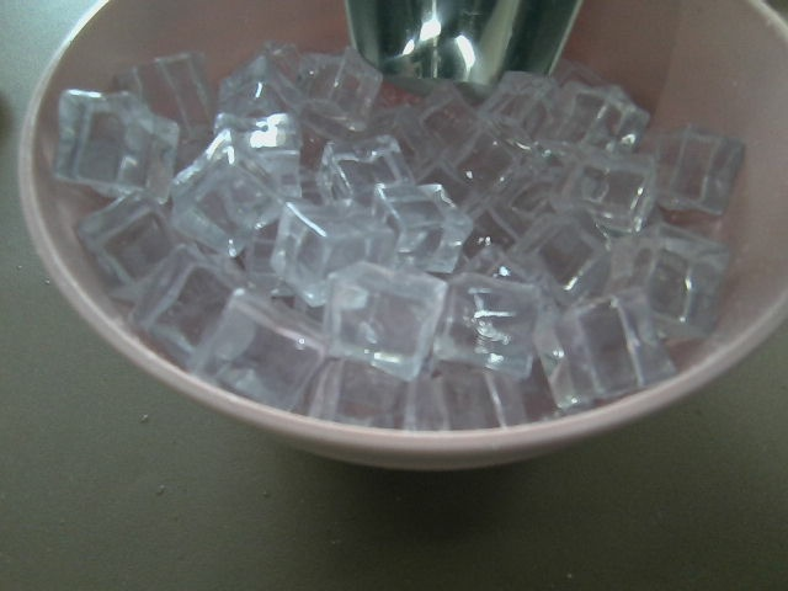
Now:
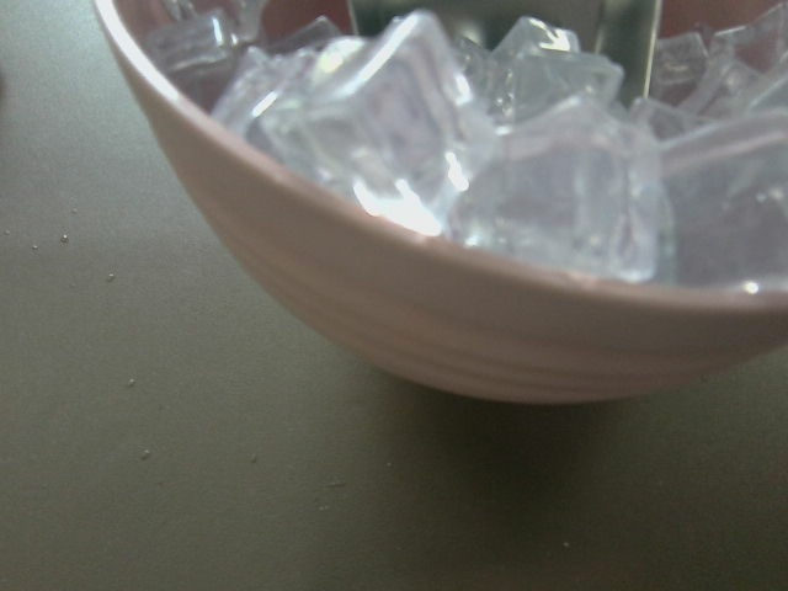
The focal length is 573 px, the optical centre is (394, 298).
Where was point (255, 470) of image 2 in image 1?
[268, 504]
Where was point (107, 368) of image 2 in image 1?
[121, 404]
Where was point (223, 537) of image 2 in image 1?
[238, 570]
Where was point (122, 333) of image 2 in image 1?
[134, 368]
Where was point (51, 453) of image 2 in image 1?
[67, 489]
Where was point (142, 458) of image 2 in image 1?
[157, 493]
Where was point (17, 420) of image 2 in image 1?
[34, 456]
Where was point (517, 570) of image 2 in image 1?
out of view
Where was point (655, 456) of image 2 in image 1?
[648, 486]
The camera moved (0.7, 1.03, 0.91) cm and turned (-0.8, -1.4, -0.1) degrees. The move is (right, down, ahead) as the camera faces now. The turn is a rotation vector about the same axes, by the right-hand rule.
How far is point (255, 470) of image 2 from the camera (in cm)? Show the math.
Match in image 1: (268, 504)
Lens distortion: small
Corrected for the turn = (268, 504) rotated by (0.8, 1.4, 0.1) degrees = (283, 494)
Parallax in x = 283 − 255 = 28 px
Pixels from centre = 283 − 394 = -111 px
Depth = (focal length × move right − pixels from centre × move ahead) / parallax = (573 × 0.7 − (-111) × 0.91) / 28 = (401.1 − (-101.01)) / 28 = 502.11 / 28 = 17.9 cm
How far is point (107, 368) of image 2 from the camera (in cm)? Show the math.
Match in image 1: (121, 404)
Lens distortion: small
Corrected for the turn = (121, 404) rotated by (0.8, 1.4, 0.1) degrees = (138, 394)
Parallax in x = 138 − 107 = 31 px
Pixels from centre = 138 − 394 = -256 px
Depth = (focal length × move right − pixels from centre × move ahead) / parallax = (573 × 0.7 − (-256) × 0.91) / 31 = (401.1 − (-232.96)) / 31 = 634.06 / 31 = 20.5 cm
